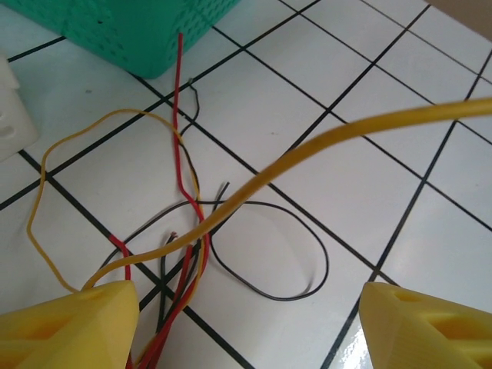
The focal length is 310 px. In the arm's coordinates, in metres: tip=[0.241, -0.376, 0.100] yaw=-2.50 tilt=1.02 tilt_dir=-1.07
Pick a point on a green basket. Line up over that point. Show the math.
Green basket: pixel (147, 31)
Spot straight below the gripper: (212, 328)
Gap right in the image: about -0.061 m
Gap up in the image: about 0.172 m
Image right, in the arm's axes = (cos(yaw), sin(yaw)) = (cos(-2.50), sin(-2.50)) = (-0.801, -0.598)
Image up, in the arm's axes = (-sin(yaw), cos(yaw)) = (0.598, -0.801)
Move = gap right * image right + gap up * image up = -0.061 * (-0.801, -0.598) + 0.172 * (0.598, -0.801) = (0.152, -0.101) m
New position = tip + move = (0.241, -0.376) + (0.152, -0.101) = (0.393, -0.477) m
Length of the move = sqrt(0.152^2 + (-0.101)^2) = 0.182 m
Already lined up (within 0.02 m)? 0.182 >= 0.02, so no
